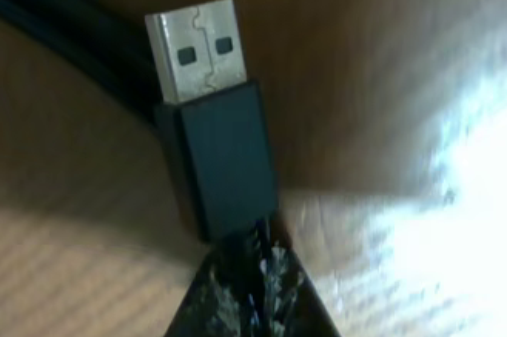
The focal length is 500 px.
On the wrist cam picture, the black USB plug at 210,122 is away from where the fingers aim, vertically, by 1.6 in up.
